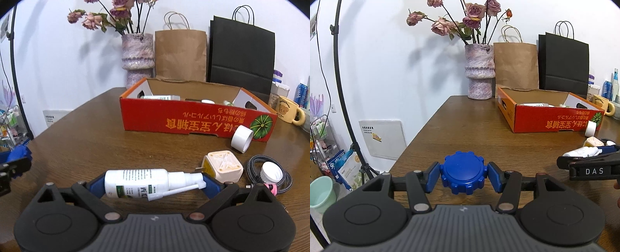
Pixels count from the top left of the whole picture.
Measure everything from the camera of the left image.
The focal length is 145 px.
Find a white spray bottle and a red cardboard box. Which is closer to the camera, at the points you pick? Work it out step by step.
White spray bottle: at (139, 181), depth ≈ 11.2 cm
Red cardboard box: at (193, 122), depth ≈ 25.4 cm
Compare the depths: 11.2 < 25.4
Answer: white spray bottle
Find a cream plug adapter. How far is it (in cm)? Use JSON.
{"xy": [223, 166], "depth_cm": 15.4}
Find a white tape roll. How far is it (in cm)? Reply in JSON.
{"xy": [242, 139], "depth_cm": 20.2}
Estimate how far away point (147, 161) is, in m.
0.214
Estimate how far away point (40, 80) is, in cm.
75.2
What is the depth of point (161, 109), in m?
0.248
